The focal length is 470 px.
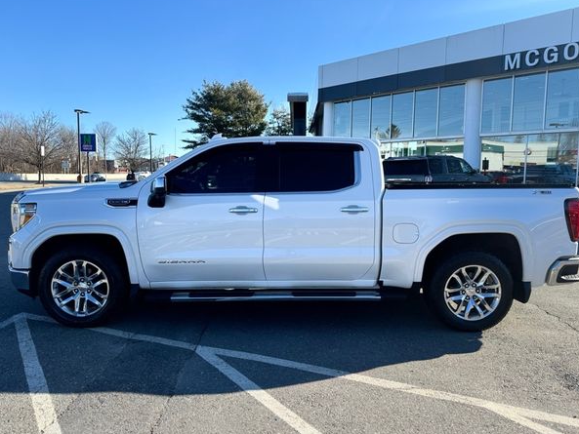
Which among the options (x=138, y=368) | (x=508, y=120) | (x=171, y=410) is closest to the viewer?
(x=171, y=410)

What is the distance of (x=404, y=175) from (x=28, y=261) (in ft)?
35.4

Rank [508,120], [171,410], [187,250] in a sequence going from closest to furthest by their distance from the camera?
[171,410] < [187,250] < [508,120]

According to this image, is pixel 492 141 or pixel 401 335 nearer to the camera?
pixel 401 335

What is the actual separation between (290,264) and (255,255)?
36 centimetres

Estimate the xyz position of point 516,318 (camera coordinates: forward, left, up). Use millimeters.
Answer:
(5324, -2589, -1155)

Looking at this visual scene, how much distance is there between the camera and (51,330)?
4894 mm

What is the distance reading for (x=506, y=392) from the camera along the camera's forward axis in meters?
3.58

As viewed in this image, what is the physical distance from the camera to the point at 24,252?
15.7 feet

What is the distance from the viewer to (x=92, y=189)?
192 inches

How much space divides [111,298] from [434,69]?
17.5 m

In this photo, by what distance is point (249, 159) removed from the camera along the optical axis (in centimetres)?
492

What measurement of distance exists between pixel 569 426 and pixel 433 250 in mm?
2080

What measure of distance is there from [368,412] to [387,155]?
19.2m

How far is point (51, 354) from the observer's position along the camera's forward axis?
4.27 metres

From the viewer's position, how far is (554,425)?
3111 mm

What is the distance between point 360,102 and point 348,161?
18.4 meters

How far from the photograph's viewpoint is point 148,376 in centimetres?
383

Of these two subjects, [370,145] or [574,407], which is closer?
[574,407]

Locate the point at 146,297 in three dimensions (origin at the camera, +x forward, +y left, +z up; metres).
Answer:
(4.72, 1.42, -0.81)

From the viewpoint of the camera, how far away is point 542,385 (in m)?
3.69

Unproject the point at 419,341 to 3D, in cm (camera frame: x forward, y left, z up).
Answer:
(459, -127, -122)

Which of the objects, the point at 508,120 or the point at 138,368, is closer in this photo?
the point at 138,368
